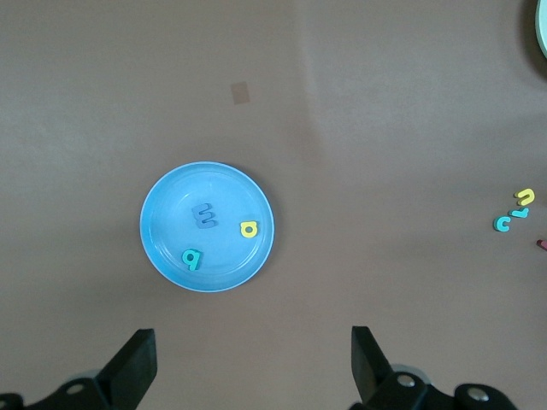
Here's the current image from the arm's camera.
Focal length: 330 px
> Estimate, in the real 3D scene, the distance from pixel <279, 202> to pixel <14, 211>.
40.6 centimeters
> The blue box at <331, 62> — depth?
no blue box visible
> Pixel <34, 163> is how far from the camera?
49.4 centimeters
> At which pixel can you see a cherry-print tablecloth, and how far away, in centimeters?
cherry-print tablecloth not visible
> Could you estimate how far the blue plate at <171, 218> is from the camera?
50.7 centimeters
